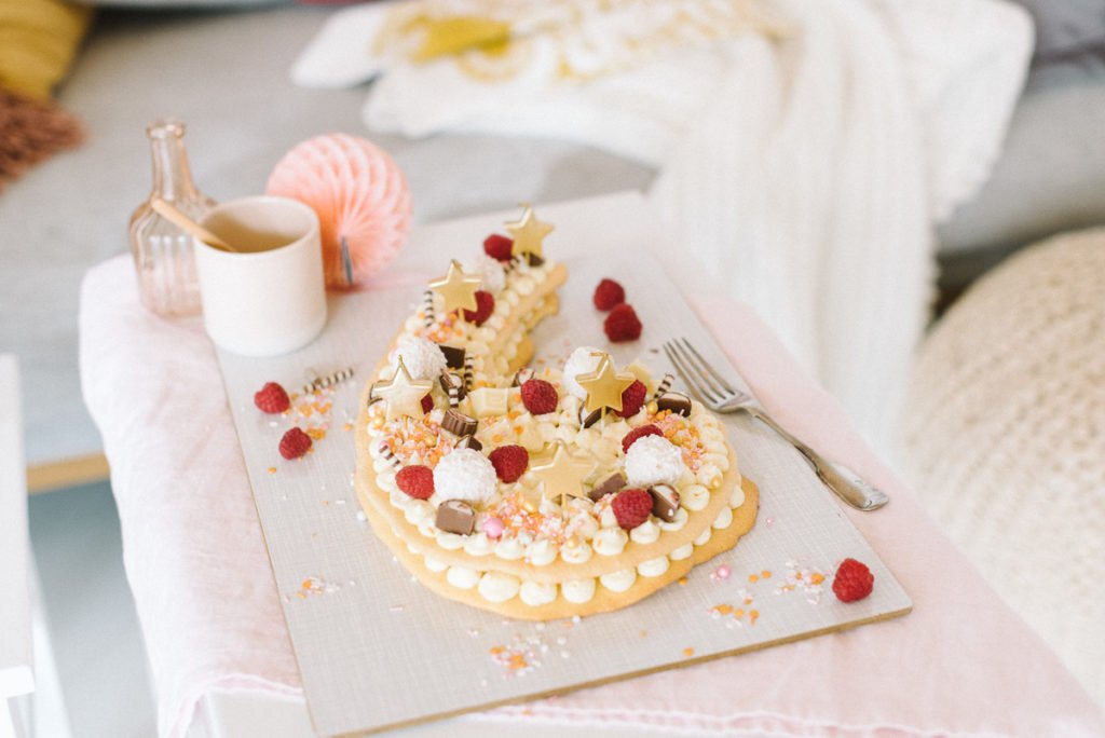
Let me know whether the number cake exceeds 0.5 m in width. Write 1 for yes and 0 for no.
0

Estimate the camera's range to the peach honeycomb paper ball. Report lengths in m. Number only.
1.258

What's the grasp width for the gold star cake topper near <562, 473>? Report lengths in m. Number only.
0.037

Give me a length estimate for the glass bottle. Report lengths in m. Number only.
0.142

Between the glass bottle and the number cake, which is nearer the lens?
number cake

